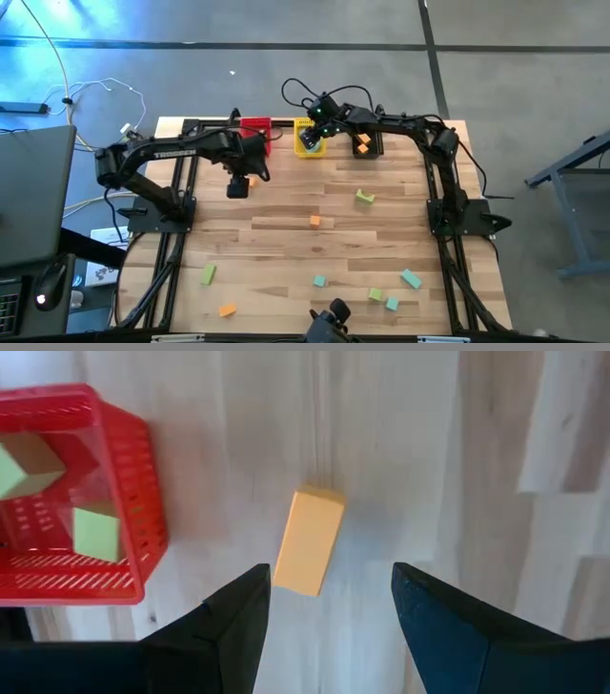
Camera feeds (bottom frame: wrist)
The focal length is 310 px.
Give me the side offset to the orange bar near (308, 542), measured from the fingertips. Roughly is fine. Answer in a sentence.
The off-center distance of the orange bar near (308, 542) from the gripper centerline is 9 millimeters left.
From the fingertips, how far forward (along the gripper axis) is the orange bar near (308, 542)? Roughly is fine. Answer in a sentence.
To be level with the orange bar near (308, 542), the gripper must still advance 68 millimeters.
